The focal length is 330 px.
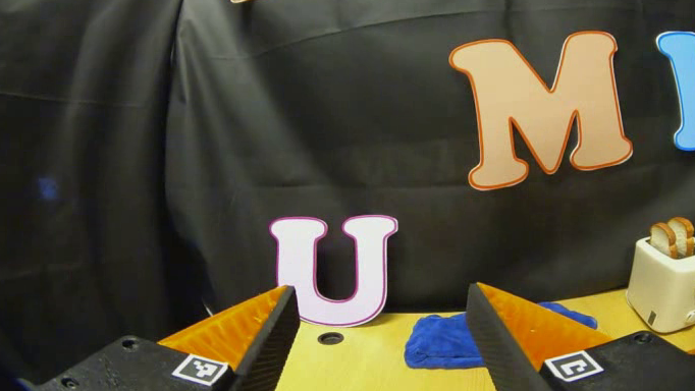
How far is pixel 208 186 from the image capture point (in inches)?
30.11

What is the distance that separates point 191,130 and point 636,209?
1050 millimetres

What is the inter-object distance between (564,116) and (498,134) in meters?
0.136

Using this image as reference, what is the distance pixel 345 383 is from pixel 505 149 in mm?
531

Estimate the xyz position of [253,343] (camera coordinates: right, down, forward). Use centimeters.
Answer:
(-3.5, 6.1, 10.3)

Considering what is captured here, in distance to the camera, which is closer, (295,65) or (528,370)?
(528,370)

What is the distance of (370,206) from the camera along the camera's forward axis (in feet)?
2.126

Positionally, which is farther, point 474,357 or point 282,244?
point 282,244

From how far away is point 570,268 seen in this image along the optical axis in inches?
21.62

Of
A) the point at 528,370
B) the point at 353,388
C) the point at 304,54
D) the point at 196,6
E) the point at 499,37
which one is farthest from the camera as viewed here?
the point at 196,6

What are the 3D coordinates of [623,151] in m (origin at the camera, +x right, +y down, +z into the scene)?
(0.529, -0.073, 0.460)

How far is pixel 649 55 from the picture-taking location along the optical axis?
38.7 centimetres

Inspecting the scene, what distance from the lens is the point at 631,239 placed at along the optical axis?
1.608ft

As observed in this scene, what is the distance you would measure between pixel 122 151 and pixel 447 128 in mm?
790

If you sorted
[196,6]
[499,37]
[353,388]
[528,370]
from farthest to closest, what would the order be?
[196,6]
[499,37]
[353,388]
[528,370]

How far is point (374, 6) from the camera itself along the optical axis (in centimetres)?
56.4

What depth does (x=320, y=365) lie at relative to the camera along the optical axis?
0.495 m

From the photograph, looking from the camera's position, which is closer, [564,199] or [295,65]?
[564,199]

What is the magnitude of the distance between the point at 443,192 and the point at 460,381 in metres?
0.387

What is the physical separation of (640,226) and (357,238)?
0.607 m

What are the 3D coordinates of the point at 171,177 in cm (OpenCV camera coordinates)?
(-48.1, -3.7, 80.1)

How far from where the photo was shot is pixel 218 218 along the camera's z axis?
77.2cm

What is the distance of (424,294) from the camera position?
65.5cm
